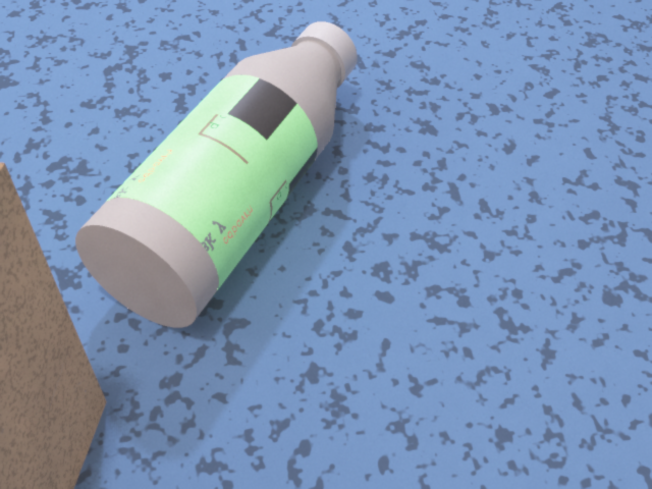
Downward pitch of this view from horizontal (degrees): 51 degrees
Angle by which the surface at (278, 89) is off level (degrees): 19 degrees
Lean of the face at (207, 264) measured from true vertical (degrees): 21 degrees
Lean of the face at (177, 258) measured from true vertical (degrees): 45 degrees
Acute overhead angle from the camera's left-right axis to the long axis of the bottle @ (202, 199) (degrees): 63 degrees
